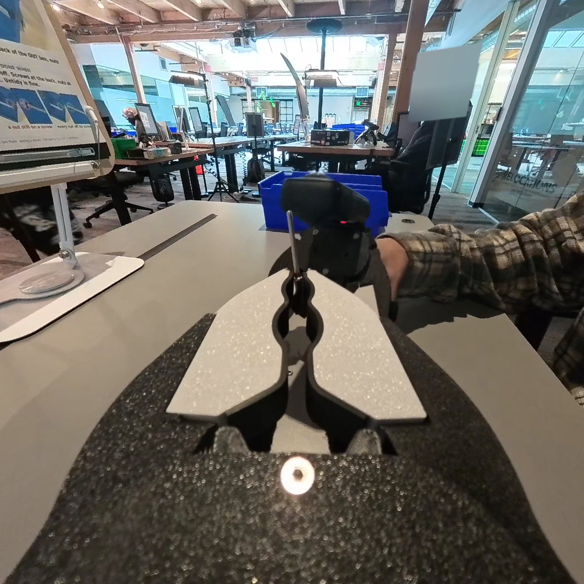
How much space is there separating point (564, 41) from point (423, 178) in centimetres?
281.1

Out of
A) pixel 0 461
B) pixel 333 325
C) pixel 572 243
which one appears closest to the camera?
pixel 333 325

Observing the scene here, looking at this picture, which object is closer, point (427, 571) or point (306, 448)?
point (427, 571)

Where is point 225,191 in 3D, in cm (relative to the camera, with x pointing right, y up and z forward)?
(-94.0, 144.4, 386.2)

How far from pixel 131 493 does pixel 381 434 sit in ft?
0.166

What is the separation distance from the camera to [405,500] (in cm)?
4.6

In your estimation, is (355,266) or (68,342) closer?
(355,266)

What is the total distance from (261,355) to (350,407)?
0.096 feet

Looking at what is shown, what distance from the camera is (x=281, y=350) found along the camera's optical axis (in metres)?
0.081

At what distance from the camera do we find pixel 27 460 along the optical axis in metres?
0.199

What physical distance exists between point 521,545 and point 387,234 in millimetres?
332

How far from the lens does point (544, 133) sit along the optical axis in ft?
9.614

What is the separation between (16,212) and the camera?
5.215 feet

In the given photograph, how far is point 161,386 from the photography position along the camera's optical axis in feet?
0.231

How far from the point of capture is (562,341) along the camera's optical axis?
1.088ft

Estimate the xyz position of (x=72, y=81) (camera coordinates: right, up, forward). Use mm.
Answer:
(-308, 296, 388)

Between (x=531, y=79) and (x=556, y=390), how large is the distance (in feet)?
14.951

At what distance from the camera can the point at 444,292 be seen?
0.357m

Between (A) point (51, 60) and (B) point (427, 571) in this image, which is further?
(A) point (51, 60)

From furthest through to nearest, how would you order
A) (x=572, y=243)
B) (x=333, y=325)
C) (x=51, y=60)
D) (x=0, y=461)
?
(x=51, y=60)
(x=572, y=243)
(x=0, y=461)
(x=333, y=325)

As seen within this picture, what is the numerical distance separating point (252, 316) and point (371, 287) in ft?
0.523

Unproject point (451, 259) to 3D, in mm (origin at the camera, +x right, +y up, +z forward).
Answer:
(206, 42, 335)

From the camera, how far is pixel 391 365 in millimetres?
76
